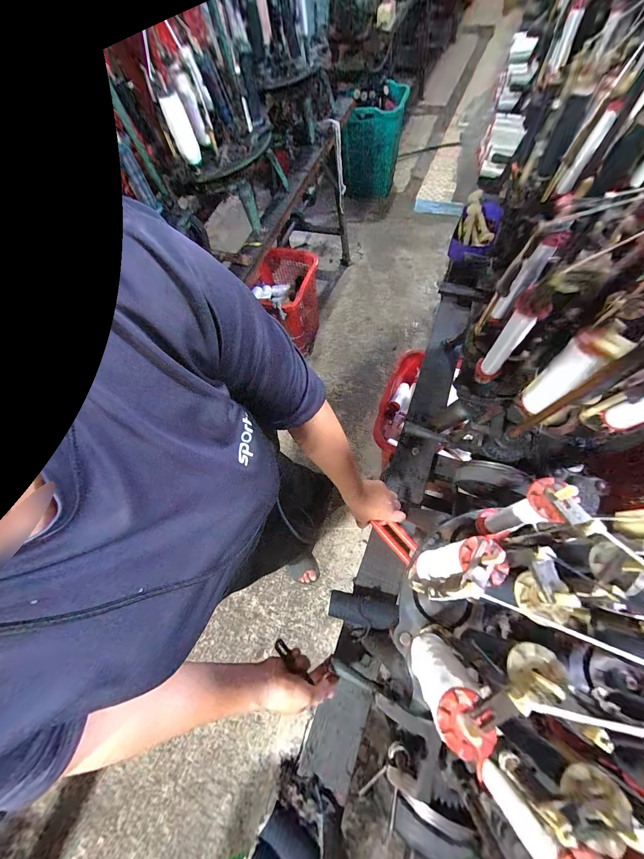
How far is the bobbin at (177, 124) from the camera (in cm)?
75.9
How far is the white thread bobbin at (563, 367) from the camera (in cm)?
42.8
